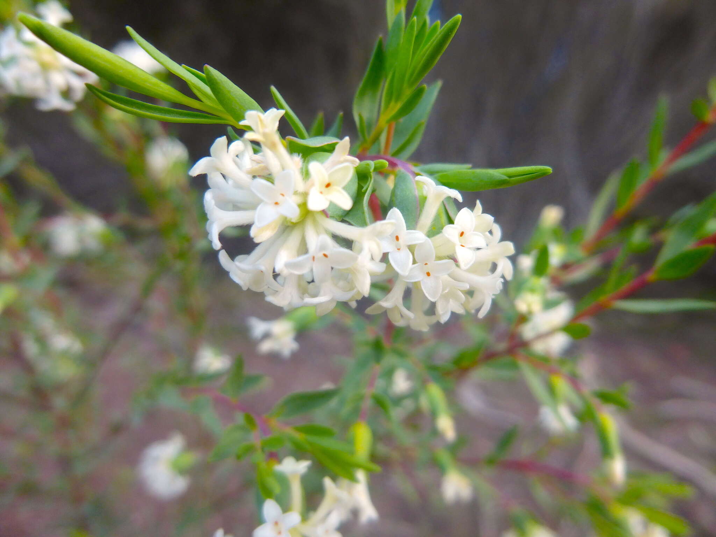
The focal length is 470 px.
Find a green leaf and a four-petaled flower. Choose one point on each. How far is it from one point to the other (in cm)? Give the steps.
Green leaf: at (104, 62), depth ≈ 4.8 cm
Four-petaled flower: at (322, 260), depth ≈ 4.6 cm
Difference in the image plane ≈ 3.0 cm
Depth difference = 4.8 - 4.6 = 0.2 cm
Total distance = √(difference in the image plane² + depth difference²) = √(3.0² + 0.2²) = 3.0 cm
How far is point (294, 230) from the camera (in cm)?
5.1
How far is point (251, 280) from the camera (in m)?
0.05
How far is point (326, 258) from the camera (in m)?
0.05
